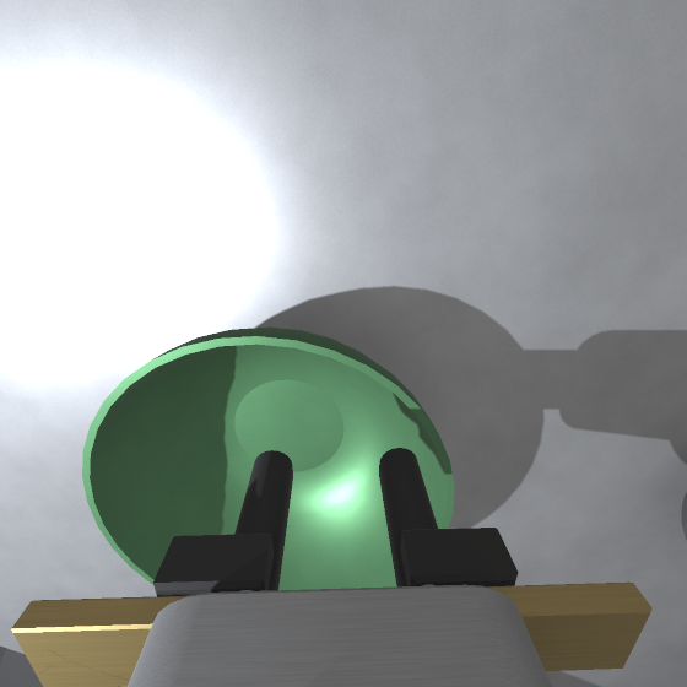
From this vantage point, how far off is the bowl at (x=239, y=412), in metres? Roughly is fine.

Its depth is about 0.21 meters.

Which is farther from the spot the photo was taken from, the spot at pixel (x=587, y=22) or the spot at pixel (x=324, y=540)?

The spot at pixel (x=324, y=540), it's more distant.

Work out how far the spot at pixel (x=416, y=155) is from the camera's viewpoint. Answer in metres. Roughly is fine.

The camera is 0.16 meters from the spot at pixel (x=416, y=155).

